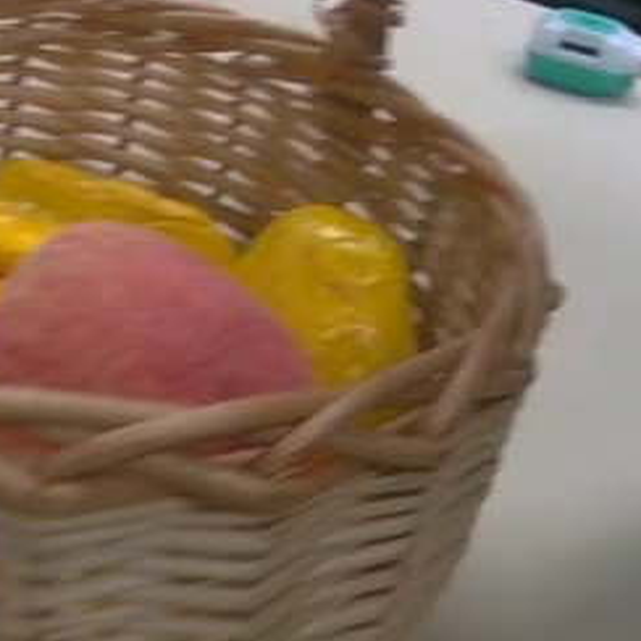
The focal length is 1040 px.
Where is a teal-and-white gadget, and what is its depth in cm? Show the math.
Position in the image: (589, 53)
Opposite edges: (586, 98), (606, 16)
Size in the image = √((606 − 586)² + (98 − 16)²) = 84 px
Physical size ≈ 4.9 cm
Depth = focal length × physical size ÷ size in the image = 1040 × 4.9 ÷ 84 = 60.7 cm
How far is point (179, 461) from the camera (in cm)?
15.1
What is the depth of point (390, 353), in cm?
25.6
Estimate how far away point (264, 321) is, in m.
0.21
